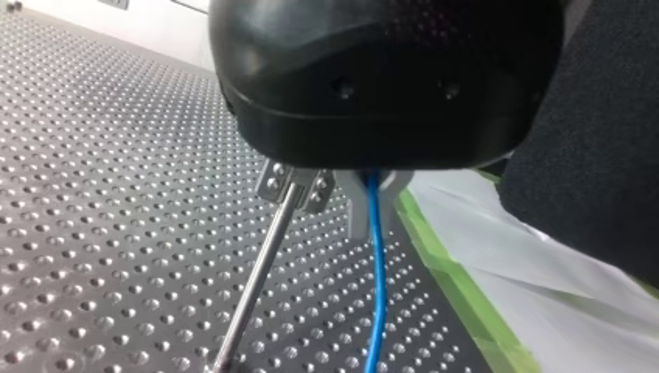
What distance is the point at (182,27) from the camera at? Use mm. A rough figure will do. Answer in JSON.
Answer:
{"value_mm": 1159}
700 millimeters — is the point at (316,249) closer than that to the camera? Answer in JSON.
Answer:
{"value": true}
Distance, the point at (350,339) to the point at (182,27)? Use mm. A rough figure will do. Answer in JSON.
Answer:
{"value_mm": 1067}
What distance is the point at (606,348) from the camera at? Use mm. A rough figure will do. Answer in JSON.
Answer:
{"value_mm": 453}
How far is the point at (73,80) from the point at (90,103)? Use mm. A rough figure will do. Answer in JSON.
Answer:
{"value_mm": 62}
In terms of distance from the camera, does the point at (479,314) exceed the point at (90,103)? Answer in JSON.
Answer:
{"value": false}
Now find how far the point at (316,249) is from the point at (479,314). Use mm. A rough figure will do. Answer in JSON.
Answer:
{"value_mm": 150}
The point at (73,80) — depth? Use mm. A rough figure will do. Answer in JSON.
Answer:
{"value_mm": 515}
